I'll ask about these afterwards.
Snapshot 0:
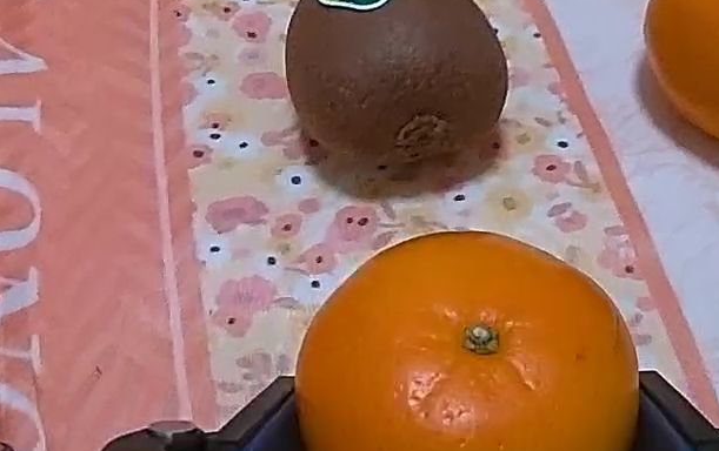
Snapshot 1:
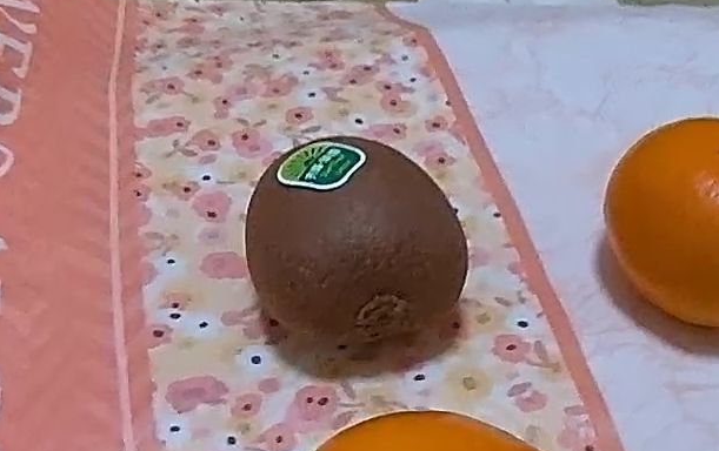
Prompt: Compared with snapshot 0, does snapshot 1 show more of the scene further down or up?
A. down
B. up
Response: B

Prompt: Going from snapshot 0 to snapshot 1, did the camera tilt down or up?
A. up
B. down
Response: A

